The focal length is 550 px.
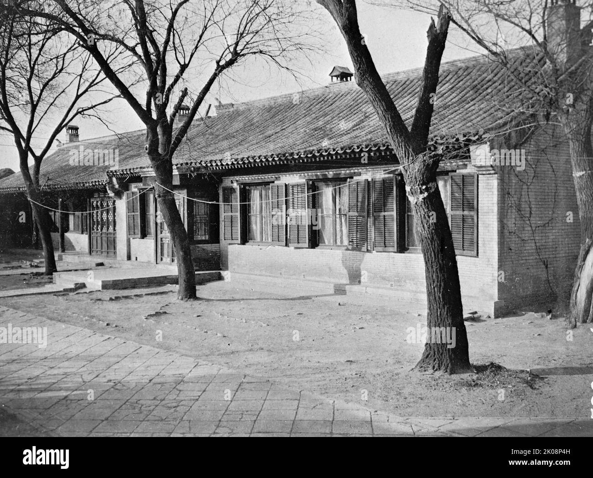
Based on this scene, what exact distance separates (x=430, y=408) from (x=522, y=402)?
0.92m

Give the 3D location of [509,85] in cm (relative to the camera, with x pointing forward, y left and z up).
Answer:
(993, -383, 276)

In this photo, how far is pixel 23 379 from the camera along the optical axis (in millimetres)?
6496

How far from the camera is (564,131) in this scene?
8.77 m

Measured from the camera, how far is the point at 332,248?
42.0 ft

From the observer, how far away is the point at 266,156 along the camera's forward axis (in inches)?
492

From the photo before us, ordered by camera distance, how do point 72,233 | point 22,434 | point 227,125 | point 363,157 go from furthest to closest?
point 72,233 → point 227,125 → point 363,157 → point 22,434

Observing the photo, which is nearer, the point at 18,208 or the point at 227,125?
the point at 227,125

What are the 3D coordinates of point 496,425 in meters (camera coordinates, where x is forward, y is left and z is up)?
(4.76, -1.73, -1.61)

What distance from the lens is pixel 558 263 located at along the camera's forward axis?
435 inches

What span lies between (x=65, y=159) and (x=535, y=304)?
77.6ft

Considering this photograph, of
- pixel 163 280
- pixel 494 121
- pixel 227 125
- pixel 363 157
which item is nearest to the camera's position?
pixel 494 121

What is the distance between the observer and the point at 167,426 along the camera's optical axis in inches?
192

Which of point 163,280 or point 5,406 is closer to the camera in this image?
point 5,406

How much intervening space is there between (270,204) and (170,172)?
125 inches

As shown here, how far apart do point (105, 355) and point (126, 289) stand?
21.8 feet

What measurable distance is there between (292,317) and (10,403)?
5257 mm

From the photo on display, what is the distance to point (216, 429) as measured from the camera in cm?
481

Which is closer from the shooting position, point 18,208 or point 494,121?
point 494,121

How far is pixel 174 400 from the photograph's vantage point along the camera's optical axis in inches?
219

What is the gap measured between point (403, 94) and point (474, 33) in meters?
5.28

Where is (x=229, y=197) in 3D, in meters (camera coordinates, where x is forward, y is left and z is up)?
(15.05, 1.83, 1.14)
